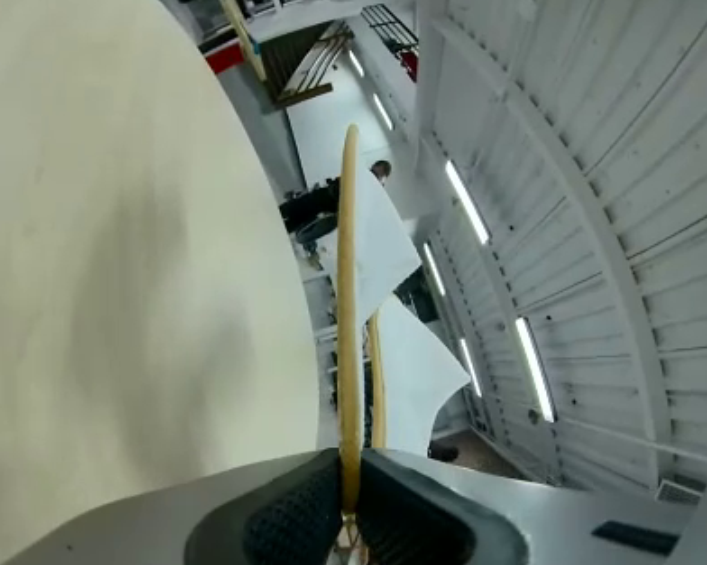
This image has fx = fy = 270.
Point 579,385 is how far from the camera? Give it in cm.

about 240.6 centimetres

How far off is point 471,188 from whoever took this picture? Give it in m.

about 4.002 metres

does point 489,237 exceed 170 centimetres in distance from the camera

yes

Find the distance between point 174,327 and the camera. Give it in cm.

about 26.7 centimetres

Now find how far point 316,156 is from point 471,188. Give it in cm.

about 334.1 centimetres

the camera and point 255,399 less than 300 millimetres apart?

no

